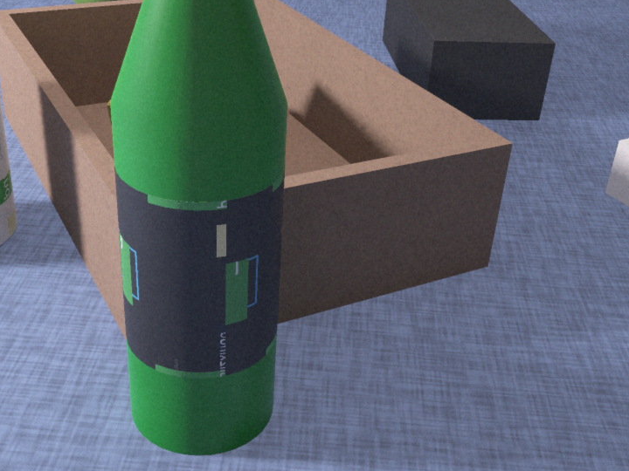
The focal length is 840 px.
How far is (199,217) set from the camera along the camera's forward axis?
0.276 meters

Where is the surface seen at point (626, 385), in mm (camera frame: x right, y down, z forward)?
(143, 69, 385)

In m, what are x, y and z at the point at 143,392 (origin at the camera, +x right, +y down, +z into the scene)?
(-0.066, 0.061, 0.326)

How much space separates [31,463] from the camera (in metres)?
0.324

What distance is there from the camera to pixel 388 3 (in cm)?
76.6

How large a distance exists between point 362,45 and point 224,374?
0.525 meters

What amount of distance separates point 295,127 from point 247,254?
12.72 inches

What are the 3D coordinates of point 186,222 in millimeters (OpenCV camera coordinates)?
(-42, -4, 277)

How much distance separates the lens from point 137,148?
0.883 feet

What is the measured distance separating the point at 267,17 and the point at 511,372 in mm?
350

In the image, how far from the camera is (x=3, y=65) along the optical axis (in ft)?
1.837

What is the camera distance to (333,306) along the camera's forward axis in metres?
0.421

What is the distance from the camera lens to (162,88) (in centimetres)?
25.9

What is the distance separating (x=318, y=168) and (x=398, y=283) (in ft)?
0.453

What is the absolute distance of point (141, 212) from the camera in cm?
28.1

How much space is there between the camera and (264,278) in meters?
0.304
